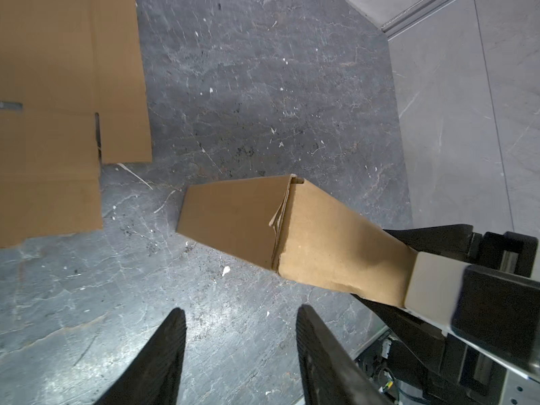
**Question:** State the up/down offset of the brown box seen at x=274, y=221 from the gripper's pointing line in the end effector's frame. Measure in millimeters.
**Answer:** That's 17 mm up, gripper frame.

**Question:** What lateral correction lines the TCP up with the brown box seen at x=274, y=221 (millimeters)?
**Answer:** 20 mm right to line up with the brown box seen at x=274, y=221.

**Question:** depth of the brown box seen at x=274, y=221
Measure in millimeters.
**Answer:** Depth: 127 mm.

